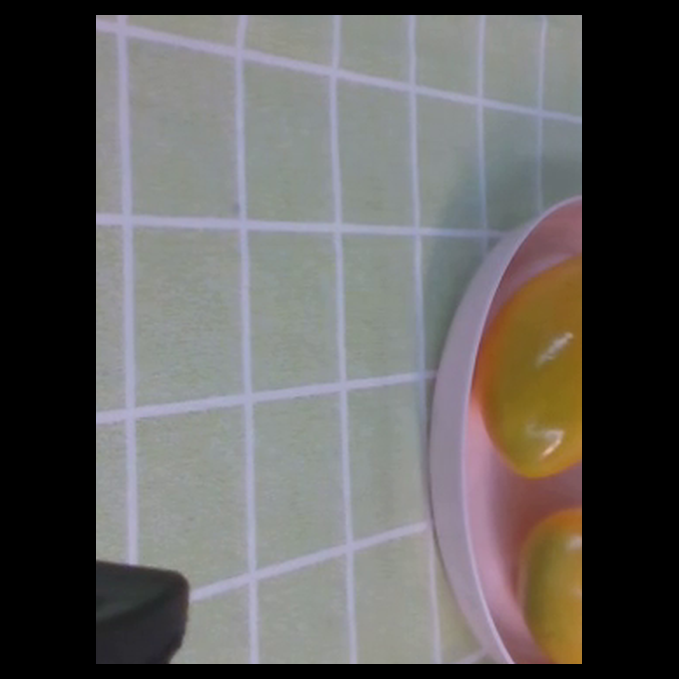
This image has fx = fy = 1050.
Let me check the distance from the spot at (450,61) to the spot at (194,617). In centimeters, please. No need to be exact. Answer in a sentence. The straight-line distance between the spot at (450,61) and the spot at (194,617) is 21 centimeters.
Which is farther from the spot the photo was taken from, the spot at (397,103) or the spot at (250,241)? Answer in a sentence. Given the spot at (397,103) and the spot at (250,241), the farther one from the lens is the spot at (397,103).
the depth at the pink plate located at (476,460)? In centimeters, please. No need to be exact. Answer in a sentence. The estimated depth of the pink plate located at (476,460) from the camera is 37 centimeters.
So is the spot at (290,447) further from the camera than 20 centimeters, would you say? yep
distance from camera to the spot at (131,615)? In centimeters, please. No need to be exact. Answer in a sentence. The spot at (131,615) sits 10 centimeters from the camera.
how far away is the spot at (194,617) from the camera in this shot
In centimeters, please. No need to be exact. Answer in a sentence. Along the camera's viewing axis, the spot at (194,617) is 28 centimeters out.
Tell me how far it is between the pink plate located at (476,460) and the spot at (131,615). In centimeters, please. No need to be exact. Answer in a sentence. Measured point to point, the pink plate located at (476,460) and the spot at (131,615) are 28 centimeters apart.
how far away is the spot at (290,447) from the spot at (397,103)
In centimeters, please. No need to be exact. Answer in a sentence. Measured in 3D, the distance from the spot at (397,103) to the spot at (290,447) is 12 centimeters.
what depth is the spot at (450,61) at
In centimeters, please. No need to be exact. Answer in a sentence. From the viewpoint of this photo, the spot at (450,61) is 37 centimeters away.
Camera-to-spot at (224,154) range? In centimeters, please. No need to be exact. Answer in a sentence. The spot at (224,154) lies at roughly 29 centimeters from the camera.
